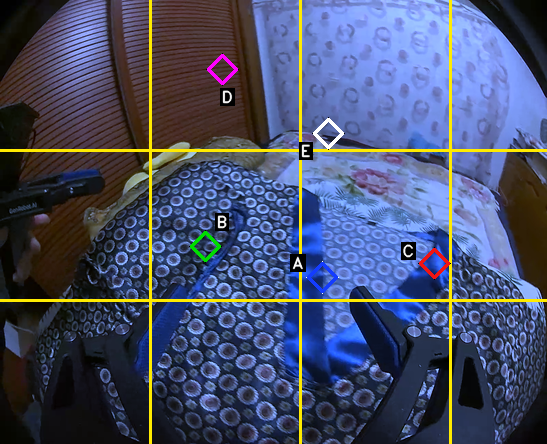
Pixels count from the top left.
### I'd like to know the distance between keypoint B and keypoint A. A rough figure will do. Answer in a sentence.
The Euclidean distance from keypoint B to keypoint A measures 5 in.

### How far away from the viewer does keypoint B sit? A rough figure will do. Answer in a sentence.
The distance from the camera to keypoint B comes out to 9 in.

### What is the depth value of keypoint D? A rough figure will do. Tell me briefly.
Keypoint D lies at roughly 33 in from the camera.

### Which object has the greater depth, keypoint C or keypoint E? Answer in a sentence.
From the camera's viewpoint, the farther of keypoint C and keypoint E is keypoint E.

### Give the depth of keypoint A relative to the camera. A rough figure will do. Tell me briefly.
Keypoint A appears at a camera distance of 8 in.

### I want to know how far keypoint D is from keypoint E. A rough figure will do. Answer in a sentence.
Keypoint E lies at a distance from keypoint D of about 50 in.

